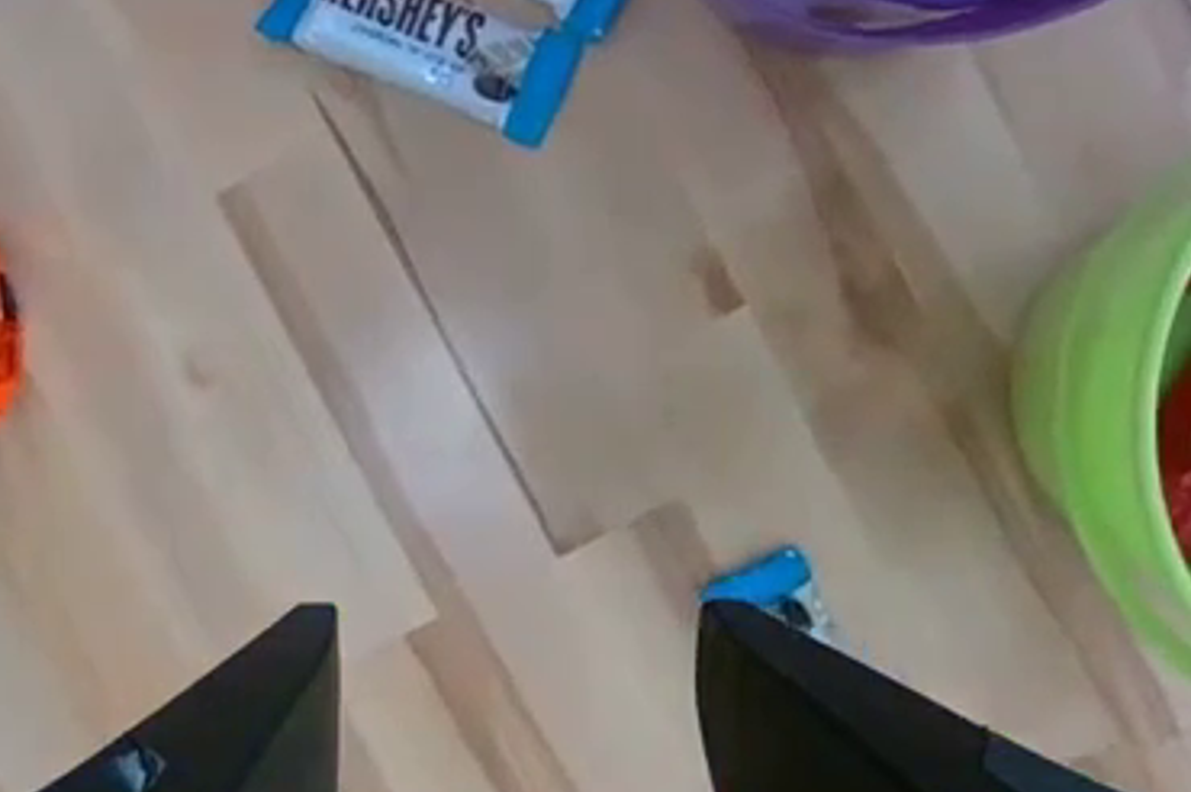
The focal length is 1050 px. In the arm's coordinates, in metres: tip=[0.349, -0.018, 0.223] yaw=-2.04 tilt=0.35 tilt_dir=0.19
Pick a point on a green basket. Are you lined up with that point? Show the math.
Green basket: pixel (1125, 519)
Going straight down, the gripper lands at: (638, 482)
Offset right in the image: about 0.102 m
Offset up in the image: about 0.002 m
Image right, in the arm's axes = (cos(yaw), sin(yaw)) = (cos(-2.04), sin(-2.04)) = (-0.452, -0.892)
Image up, in the arm's axes = (-sin(yaw), cos(yaw)) = (0.892, -0.452)
Move = offset right * image right + offset up * image up = 0.102 * (-0.452, -0.892) + 0.002 * (0.892, -0.452) = (-0.044, -0.092) m
Goal = tip + move = (0.349, -0.018) + (-0.044, -0.092) = (0.305, -0.110) m
Distance to move = sqrt((-0.044)^2 + (-0.092)^2) = 0.102 m
Lined up (within 0.02 m)? 0.102 >= 0.02, so no
